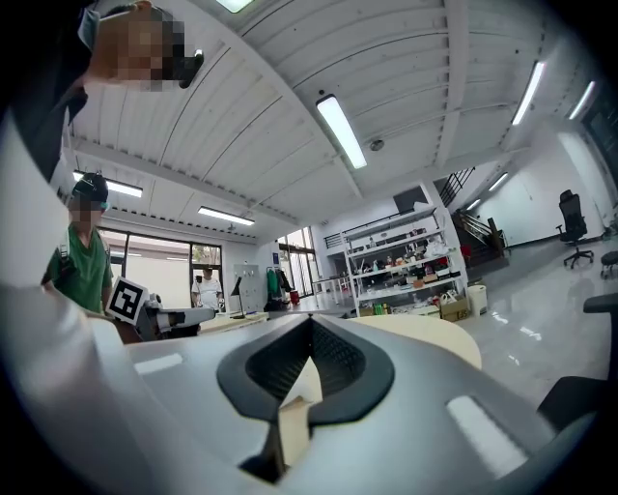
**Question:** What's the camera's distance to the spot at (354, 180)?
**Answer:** approximately 278.0 centimeters

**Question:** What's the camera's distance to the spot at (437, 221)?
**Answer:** approximately 223.4 centimeters

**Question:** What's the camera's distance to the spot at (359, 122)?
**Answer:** approximately 152.2 centimeters

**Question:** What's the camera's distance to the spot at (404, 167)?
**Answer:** approximately 251.9 centimeters

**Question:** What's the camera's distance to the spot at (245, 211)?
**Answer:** approximately 314.3 centimeters

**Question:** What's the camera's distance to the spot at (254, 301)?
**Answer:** approximately 386.4 centimeters

